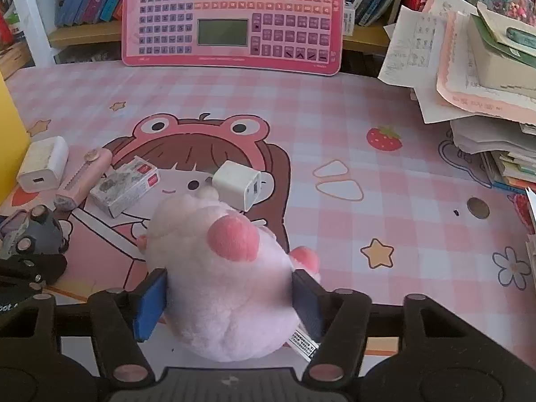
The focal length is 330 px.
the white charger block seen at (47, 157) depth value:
28.6 centimeters
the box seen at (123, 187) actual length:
5.7 centimeters
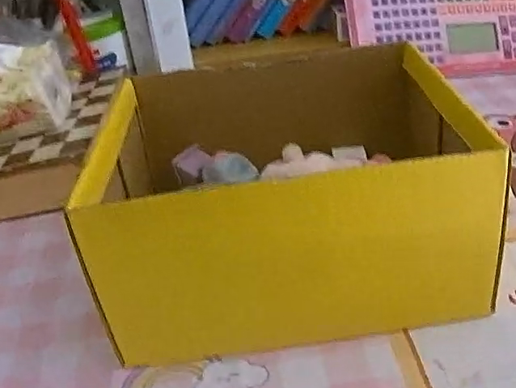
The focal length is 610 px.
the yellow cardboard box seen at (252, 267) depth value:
33.2 centimeters
